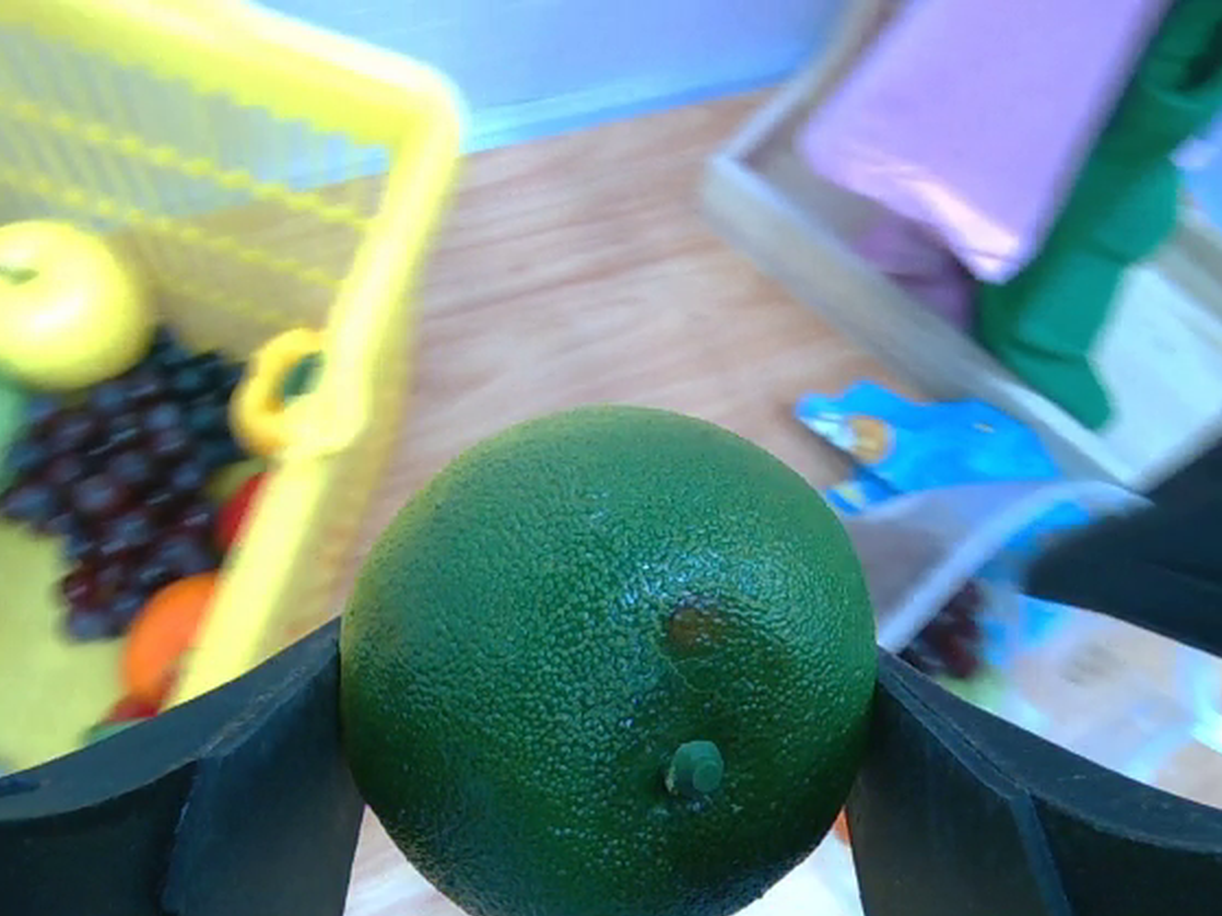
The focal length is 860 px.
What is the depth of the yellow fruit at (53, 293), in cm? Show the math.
Physical size ≈ 7.8 cm
Edge pixels: (13, 374), (86, 229)
Size in the image = √((86 - 13)² + (374 - 229)²) = 162 px
Depth = focal length · physical size / size in the image = 860 · 7.8 / 162 = 41.4 cm
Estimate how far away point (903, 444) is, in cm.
52.3
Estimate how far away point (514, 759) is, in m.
0.10
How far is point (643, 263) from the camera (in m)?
0.58
